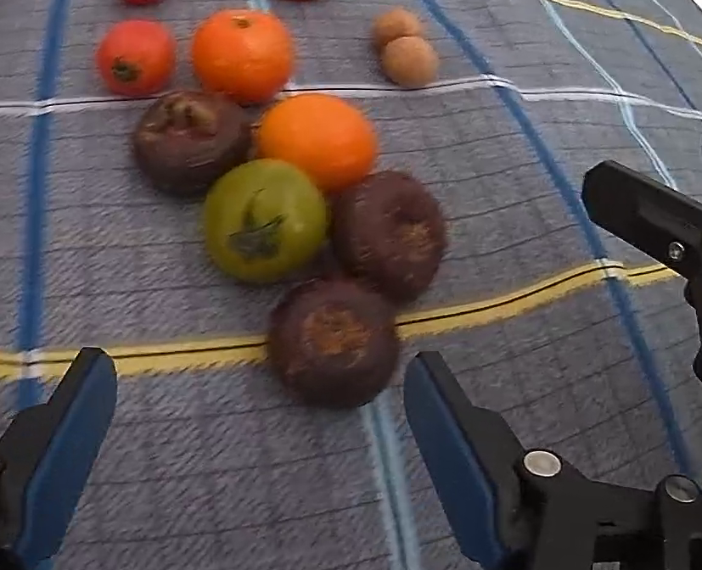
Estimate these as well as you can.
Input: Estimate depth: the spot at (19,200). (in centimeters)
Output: 15.5 centimeters
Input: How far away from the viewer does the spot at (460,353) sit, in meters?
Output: 0.174 meters
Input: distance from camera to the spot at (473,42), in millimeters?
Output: 262 millimeters
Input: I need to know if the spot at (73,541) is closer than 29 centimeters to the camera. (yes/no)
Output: Yes
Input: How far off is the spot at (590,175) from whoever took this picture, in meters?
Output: 0.139 meters
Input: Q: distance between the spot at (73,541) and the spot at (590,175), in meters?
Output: 0.177 meters
